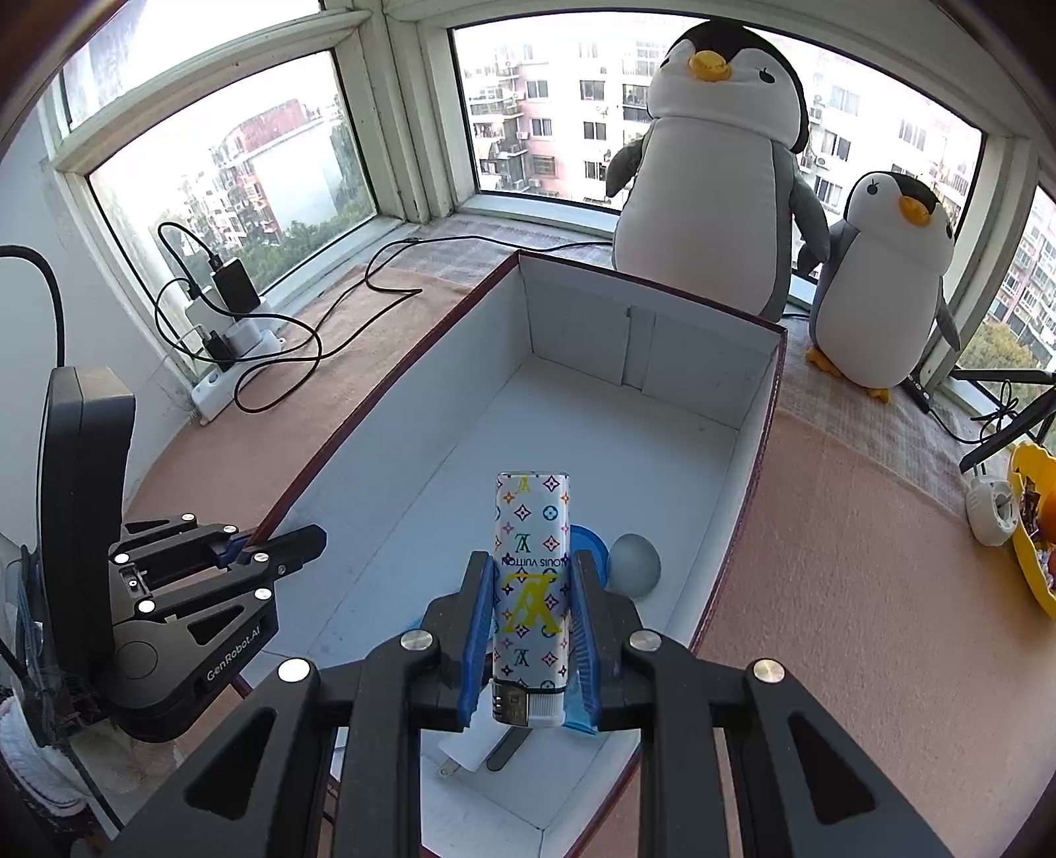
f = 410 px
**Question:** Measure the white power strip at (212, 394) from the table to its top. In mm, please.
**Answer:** 29 millimeters

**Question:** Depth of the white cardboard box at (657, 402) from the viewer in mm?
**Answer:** 306 millimeters

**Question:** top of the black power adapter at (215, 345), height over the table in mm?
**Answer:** 64 millimeters

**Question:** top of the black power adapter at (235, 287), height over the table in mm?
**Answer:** 116 millimeters

